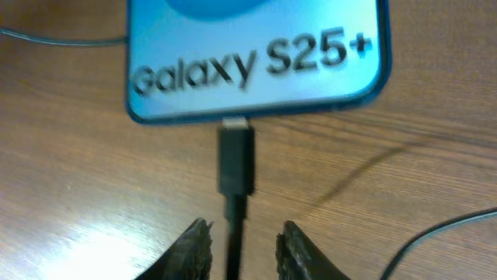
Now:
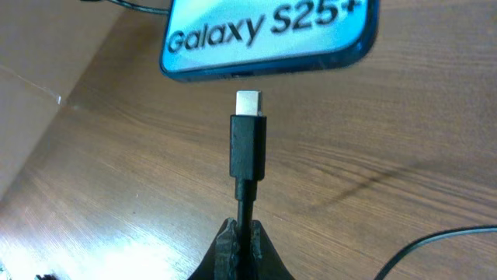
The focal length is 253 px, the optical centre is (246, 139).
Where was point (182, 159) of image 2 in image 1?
[118, 135]
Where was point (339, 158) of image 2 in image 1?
hidden
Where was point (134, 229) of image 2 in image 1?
[73, 229]
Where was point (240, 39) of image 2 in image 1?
moved
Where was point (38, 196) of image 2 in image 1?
out of view
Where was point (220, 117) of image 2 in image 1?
hidden
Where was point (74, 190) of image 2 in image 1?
out of view
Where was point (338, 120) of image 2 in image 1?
hidden
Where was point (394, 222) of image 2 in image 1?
[372, 173]
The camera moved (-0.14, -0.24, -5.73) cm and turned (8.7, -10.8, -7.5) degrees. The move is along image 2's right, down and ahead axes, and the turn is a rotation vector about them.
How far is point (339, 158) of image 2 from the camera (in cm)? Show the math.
Same point in image 1: hidden, so can't triangulate
Depth by eye: about 31.6 cm
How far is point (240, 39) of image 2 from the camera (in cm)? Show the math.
Same point in image 1: it moved, so can't triangulate
Depth by eye: about 8.0 cm
